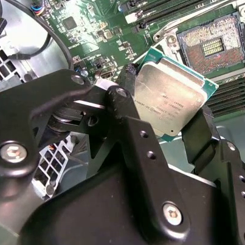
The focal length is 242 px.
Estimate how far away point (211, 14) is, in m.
0.220
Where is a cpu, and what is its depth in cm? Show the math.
Location: (178, 95)
Opposite edges: (136, 65), (193, 115)
Size in the image = sqrt((193 - 136)^2 + (115 - 65)^2) = 76 px
True size ≈ 4.7 cm
Distance = focal length * true size / size in the image = 242 * 4.7 / 76 = 15.0 cm
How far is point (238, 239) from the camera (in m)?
0.069
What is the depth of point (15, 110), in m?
0.076
